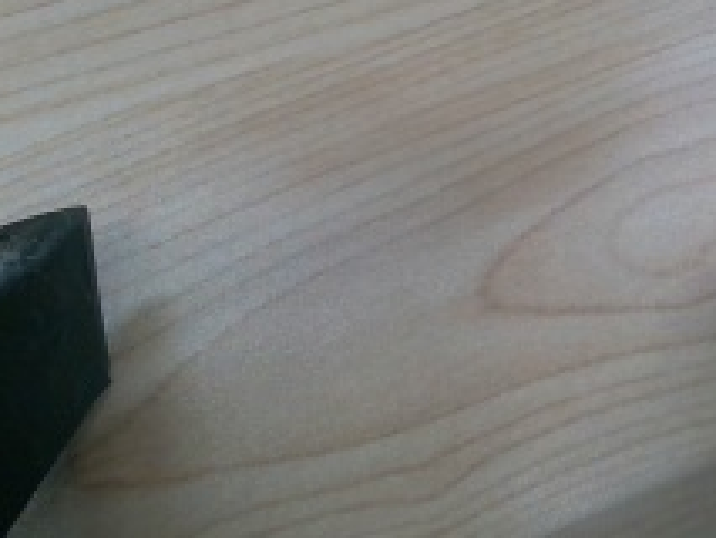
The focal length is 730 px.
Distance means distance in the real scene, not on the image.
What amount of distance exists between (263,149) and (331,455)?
4.6cm

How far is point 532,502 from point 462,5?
78mm

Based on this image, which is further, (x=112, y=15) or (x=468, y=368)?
(x=112, y=15)

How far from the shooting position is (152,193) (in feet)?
0.356

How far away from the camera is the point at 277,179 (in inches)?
4.28

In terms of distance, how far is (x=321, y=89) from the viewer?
4.49 inches

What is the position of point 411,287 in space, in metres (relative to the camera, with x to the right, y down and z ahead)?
(0.008, 0.002, 0.102)

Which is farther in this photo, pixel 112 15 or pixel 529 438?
pixel 112 15

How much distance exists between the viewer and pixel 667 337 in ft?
0.321

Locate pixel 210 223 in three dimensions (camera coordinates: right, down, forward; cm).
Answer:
(-2.1, -0.7, 10.7)

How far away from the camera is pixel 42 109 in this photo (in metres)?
0.114

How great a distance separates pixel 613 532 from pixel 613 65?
7.0 cm

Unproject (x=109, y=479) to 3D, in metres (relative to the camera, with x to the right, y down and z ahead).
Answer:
(-0.031, 0.026, 0.095)

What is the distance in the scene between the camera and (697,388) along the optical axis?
3.76 inches

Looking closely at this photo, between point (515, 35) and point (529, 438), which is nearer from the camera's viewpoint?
point (529, 438)

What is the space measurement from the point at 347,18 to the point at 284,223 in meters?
0.038

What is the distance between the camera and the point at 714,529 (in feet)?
0.293

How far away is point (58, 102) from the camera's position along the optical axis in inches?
4.52

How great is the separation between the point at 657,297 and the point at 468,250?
1.06 inches

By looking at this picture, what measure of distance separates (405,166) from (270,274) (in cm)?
2.6

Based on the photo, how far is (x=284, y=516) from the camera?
0.092 metres
